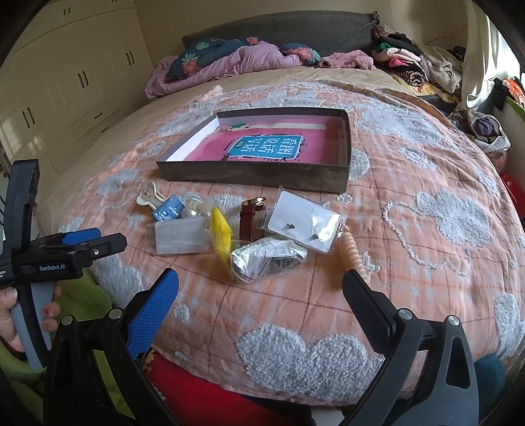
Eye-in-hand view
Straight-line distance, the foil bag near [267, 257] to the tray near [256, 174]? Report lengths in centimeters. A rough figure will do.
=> 13
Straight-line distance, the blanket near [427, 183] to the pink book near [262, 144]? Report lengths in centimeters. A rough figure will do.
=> 28
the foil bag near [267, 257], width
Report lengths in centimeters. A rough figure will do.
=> 3
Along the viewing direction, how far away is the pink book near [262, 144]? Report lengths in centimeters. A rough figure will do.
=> 34
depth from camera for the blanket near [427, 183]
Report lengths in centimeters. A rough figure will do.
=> 22
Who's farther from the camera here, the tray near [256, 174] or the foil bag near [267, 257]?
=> tray
